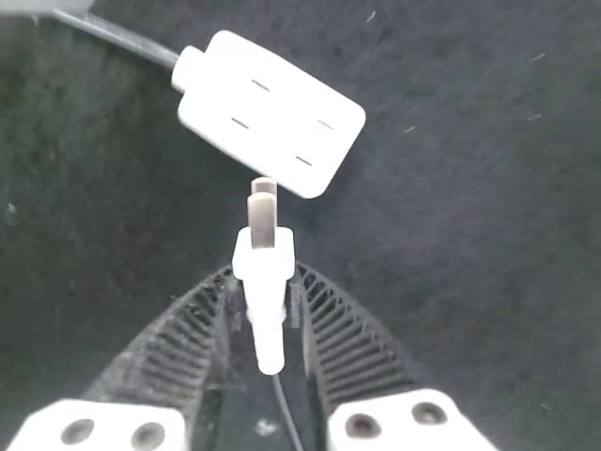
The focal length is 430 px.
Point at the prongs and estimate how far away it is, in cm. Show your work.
Location: (263, 211)
Endpoints: (261, 178), (261, 247)
Size in the image = 247 - 178 = 69 px
Physical size: about 1.9 cm
Depth = focal length * physical size / size in the image = 430 * 1.9 / 69 = 11.8 cm
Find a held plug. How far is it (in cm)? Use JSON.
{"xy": [265, 254], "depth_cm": 11.4}
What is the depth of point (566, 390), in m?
0.157
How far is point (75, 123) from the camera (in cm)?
13.9
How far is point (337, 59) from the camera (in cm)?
14.0
